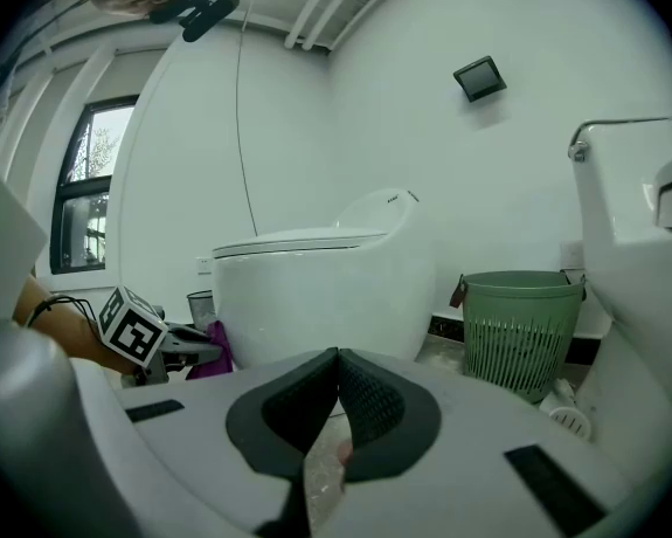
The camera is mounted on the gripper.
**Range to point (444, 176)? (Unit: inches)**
Approximately 25.9 in.

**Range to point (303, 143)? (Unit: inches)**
Approximately 45.4 in.

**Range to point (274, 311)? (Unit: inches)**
Approximately 11.7 in.

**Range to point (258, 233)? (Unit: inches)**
Approximately 40.8 in.

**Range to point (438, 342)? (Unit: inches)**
Approximately 28.0 in.

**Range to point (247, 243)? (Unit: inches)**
Approximately 11.2 in.

